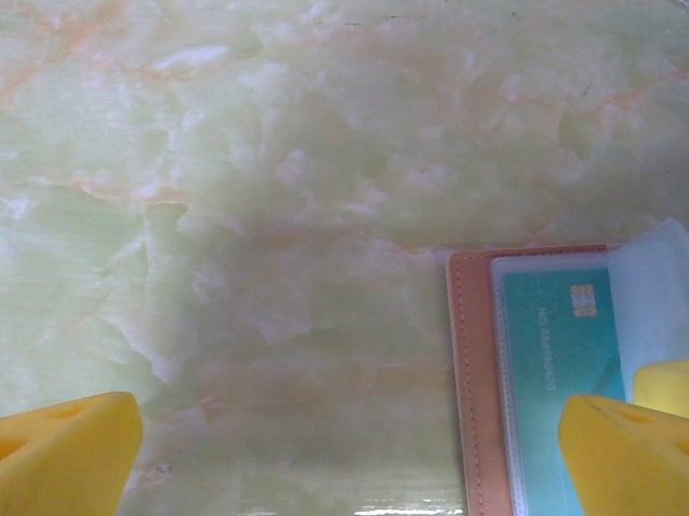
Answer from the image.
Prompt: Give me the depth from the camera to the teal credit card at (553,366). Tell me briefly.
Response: I'd estimate 145 millimetres.

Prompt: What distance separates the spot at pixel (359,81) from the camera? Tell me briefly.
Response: The spot at pixel (359,81) sits about 167 millimetres away.

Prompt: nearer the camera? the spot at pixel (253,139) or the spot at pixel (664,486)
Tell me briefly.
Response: The closer one is the spot at pixel (664,486).

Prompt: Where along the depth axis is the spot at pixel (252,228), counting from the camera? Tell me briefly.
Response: That's 156 millimetres.

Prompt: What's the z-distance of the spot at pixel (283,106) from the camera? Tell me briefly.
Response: 165 millimetres.

